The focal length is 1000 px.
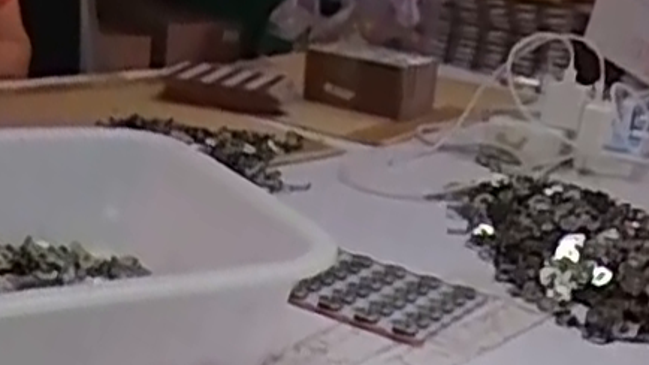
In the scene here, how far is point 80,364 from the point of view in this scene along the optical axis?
484 millimetres

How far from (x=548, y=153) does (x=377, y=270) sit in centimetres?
43.2

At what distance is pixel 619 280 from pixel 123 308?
0.421m

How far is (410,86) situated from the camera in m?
1.381

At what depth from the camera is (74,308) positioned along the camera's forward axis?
1.509 feet

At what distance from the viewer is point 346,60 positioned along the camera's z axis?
4.558 feet

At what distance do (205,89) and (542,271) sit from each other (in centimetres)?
63.2

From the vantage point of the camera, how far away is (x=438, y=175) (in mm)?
1169

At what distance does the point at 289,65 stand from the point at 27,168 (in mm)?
720

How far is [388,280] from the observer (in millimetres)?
754

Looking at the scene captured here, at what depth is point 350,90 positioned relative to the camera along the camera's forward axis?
1.384m

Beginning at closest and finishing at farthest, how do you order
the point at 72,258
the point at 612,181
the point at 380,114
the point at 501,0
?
the point at 72,258, the point at 612,181, the point at 380,114, the point at 501,0

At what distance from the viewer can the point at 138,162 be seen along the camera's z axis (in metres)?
0.772

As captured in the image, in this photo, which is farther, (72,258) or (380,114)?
(380,114)

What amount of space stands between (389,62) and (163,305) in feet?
3.027

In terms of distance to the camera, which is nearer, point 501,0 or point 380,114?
point 380,114

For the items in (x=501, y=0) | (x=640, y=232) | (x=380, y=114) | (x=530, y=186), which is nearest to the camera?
(x=640, y=232)

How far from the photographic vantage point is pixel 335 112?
1.351 m

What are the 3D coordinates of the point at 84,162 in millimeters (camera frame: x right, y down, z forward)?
(-179, -15, 750)

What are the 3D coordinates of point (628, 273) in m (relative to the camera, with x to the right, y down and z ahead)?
(0.233, 0.069, 0.756)

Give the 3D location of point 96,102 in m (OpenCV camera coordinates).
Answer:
(-0.278, -0.097, 1.232)

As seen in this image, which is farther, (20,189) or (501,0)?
(501,0)

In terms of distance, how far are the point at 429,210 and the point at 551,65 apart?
84.5 centimetres
